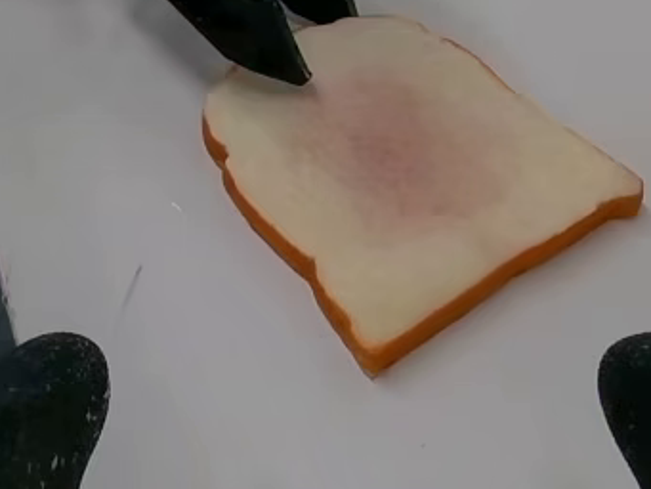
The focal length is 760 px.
Based on this photo, what's the distance between the bread slice near (409, 174) and point (504, 203)?
1. 0.053 m 2. 0.019 m 3. 0.032 m
3

Depth estimate for point (504, 203), please.
1. 0.242 m 2. 0.528 m
1

Depth estimate for the bread slice near (409, 174), please.
1. 0.790 m 2. 1.399 m 3. 0.252 m 4. 0.446 m
3

How far back from the lens is point (140, 127)?
1. 0.149 m 2. 0.287 m
2

So how far is point (29, 461) from point (20, 289)?
1. 0.192 m 2. 0.309 m 3. 0.120 m
1

Tell me: point (147, 214) or point (29, 461), which is nearer the camera?
1. point (147, 214) 2. point (29, 461)
2

Range to point (373, 432)?
1. 0.212 m 2. 0.365 m
1

please estimate depth for point (411, 170)
1. 0.128 m 2. 0.252 m
2

